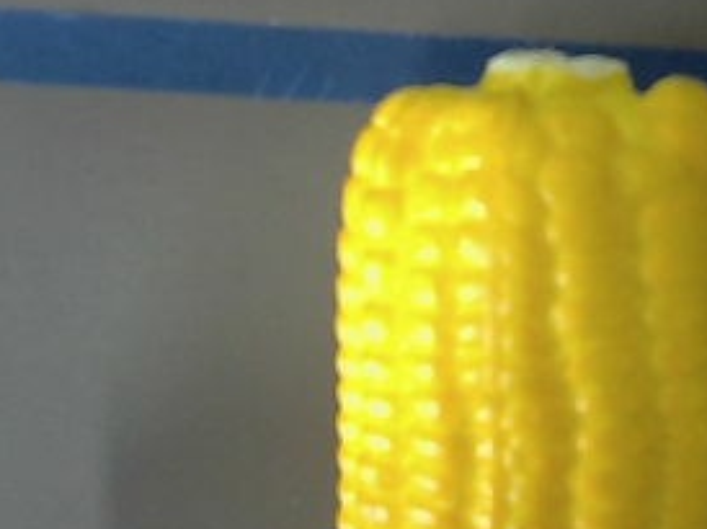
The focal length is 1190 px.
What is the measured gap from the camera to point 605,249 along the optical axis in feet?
0.389

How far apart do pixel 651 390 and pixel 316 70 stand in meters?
0.067

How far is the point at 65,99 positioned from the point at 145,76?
0.011 metres

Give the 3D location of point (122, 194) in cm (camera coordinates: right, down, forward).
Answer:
(-3.1, -0.9, 16.5)

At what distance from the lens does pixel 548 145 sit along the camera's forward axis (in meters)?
0.119

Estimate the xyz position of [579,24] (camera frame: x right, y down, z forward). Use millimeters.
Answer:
(30, -32, 159)

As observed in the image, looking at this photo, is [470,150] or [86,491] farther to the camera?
[86,491]

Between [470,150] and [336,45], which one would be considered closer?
[470,150]

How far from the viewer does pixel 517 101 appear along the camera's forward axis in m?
0.123

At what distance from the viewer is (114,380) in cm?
16.8

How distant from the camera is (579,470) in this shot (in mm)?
120

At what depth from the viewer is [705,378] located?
12.1cm

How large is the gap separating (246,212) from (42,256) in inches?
1.12

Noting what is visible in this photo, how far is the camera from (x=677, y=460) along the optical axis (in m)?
0.121

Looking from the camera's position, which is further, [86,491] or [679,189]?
[86,491]

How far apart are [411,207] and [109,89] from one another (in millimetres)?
58

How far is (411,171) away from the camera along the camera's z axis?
12.6cm

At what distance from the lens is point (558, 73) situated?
12.8cm

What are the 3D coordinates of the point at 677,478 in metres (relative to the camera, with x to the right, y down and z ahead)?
(0.033, 0.022, 0.121)
